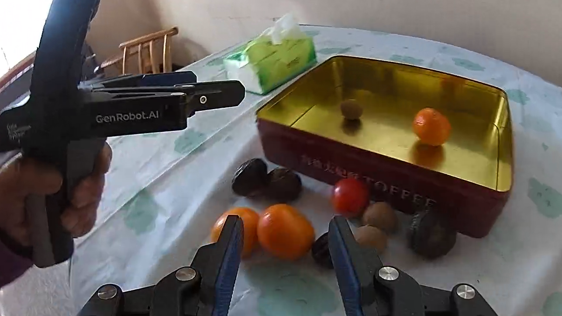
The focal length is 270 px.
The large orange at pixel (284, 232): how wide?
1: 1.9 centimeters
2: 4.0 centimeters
2
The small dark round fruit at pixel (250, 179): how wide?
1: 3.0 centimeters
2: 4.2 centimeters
1
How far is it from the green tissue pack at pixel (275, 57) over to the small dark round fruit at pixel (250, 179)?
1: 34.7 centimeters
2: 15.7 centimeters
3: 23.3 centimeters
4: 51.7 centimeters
3
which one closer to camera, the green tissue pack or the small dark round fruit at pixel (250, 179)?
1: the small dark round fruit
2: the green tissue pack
1
